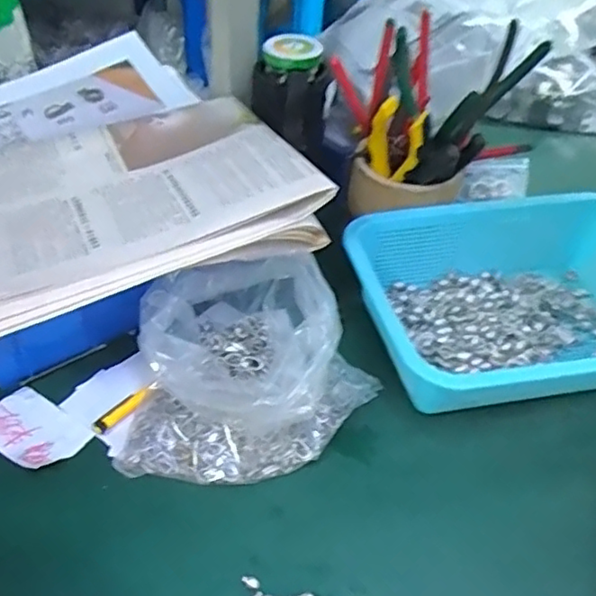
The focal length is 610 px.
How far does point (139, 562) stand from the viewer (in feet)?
1.173

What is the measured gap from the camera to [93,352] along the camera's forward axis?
0.489 m

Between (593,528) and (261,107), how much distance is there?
417 mm

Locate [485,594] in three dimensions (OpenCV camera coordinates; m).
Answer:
(0.120, 0.190, 0.379)

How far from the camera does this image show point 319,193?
0.452m

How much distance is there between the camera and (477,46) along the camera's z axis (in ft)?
2.022

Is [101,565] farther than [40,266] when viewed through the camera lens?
No

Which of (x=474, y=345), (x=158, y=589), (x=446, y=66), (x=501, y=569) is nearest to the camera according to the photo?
(x=158, y=589)

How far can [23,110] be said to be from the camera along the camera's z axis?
55.5cm

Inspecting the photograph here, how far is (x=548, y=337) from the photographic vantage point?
0.534m

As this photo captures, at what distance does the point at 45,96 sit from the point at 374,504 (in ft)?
1.533

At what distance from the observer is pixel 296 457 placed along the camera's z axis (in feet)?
1.383

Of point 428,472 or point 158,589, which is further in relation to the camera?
point 428,472

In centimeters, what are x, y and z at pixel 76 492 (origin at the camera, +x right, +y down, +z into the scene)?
(-15.2, 13.3, 39.0)

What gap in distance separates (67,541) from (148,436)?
0.294 ft

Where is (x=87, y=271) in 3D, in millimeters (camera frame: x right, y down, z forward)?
(-143, -17, 404)

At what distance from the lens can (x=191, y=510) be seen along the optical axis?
15.40 inches

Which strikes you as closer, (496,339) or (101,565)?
(101,565)

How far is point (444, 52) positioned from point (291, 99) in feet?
0.596

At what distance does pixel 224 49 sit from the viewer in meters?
0.555

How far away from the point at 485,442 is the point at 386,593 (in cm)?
14.9

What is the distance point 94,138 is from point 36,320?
19.6 cm

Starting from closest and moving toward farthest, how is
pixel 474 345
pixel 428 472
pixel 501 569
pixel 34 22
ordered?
pixel 501 569 < pixel 428 472 < pixel 474 345 < pixel 34 22
